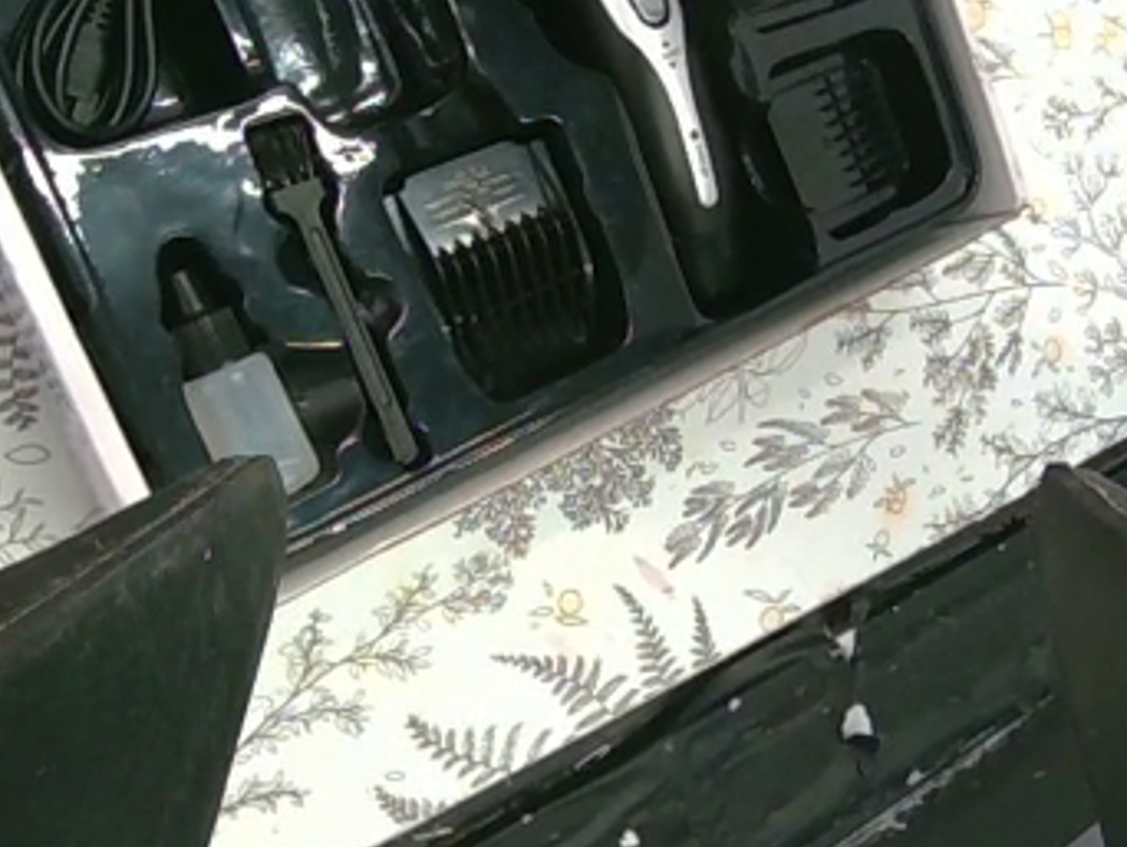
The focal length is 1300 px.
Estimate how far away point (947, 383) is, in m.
0.462
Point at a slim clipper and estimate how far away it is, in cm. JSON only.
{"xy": [611, 11], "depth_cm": 34.0}
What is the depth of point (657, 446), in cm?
39.7
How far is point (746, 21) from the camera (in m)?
0.362
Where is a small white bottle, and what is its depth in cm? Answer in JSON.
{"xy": [245, 416], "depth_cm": 28.1}
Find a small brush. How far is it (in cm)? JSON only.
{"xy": [281, 143], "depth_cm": 29.0}
